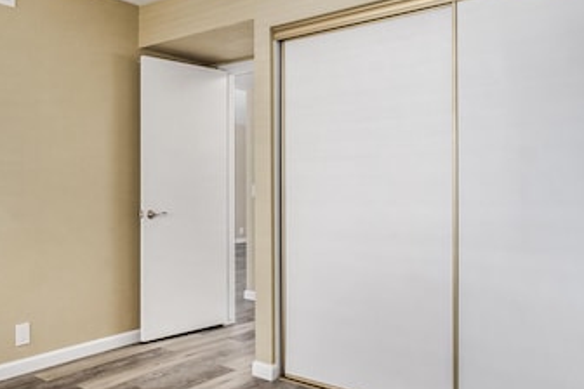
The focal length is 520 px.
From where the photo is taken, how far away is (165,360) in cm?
355

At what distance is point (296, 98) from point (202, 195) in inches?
55.6

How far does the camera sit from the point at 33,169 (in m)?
3.29

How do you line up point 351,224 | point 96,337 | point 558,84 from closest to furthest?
1. point 558,84
2. point 351,224
3. point 96,337

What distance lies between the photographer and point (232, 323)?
4.50 m

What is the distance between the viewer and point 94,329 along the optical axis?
3.68 metres

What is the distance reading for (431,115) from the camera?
263 centimetres

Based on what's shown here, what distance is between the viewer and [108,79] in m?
3.74

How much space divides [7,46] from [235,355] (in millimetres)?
2521

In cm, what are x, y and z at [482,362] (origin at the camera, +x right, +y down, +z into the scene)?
(89, 79, 252)

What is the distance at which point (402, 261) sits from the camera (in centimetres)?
276

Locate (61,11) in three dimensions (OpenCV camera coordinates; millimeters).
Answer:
(-1552, -1236, 3414)

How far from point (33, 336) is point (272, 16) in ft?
8.30

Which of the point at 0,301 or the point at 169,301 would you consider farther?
the point at 169,301

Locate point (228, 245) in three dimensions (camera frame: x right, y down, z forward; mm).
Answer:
(-542, 431, 4408)

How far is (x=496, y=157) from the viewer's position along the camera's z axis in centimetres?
245

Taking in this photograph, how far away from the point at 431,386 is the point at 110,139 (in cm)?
268

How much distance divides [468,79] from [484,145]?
33 centimetres

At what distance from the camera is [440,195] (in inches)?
103

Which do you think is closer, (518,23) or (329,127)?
(518,23)

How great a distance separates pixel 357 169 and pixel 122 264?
6.55ft

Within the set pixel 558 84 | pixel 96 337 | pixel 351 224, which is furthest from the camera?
pixel 96 337

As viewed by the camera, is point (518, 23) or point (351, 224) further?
point (351, 224)
